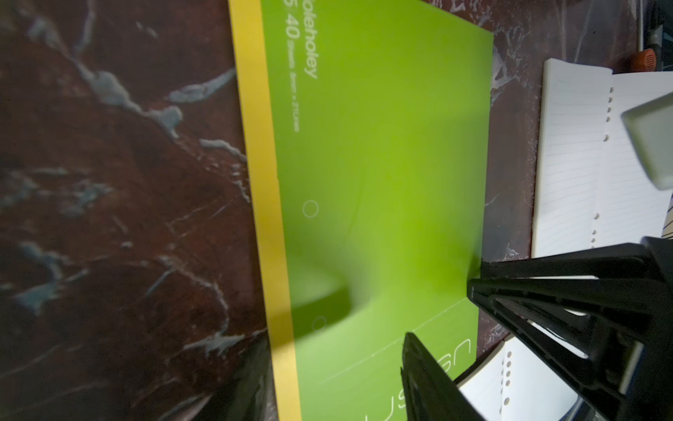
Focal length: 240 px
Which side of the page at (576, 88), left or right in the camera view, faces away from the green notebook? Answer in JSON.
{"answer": "right"}
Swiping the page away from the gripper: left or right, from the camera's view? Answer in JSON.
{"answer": "right"}
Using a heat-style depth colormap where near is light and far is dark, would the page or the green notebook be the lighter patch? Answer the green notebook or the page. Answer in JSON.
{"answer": "the green notebook"}
